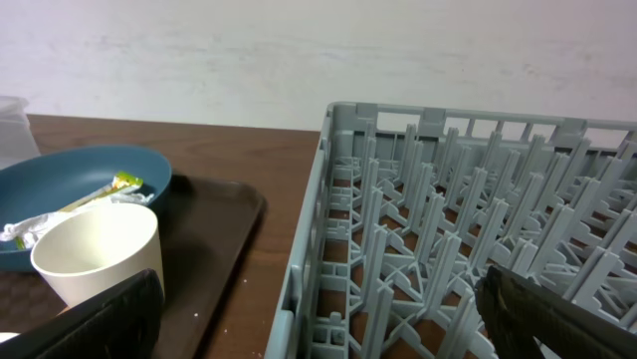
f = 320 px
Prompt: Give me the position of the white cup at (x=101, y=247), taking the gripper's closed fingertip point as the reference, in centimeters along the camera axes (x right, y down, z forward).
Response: [-17.0, 2.0, 15.9]

